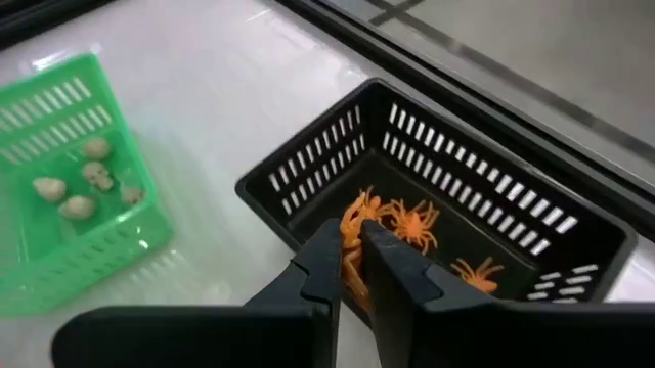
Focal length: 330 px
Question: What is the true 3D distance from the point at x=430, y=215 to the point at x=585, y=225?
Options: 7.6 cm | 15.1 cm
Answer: 7.6 cm

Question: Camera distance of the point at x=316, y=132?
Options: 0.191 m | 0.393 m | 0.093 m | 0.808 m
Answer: 0.191 m

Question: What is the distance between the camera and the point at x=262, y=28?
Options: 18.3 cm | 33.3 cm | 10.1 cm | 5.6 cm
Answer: 33.3 cm

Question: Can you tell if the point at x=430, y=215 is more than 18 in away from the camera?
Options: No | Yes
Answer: No

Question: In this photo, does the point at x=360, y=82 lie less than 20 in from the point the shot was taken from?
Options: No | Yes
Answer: Yes

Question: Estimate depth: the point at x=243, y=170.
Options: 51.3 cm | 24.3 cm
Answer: 24.3 cm

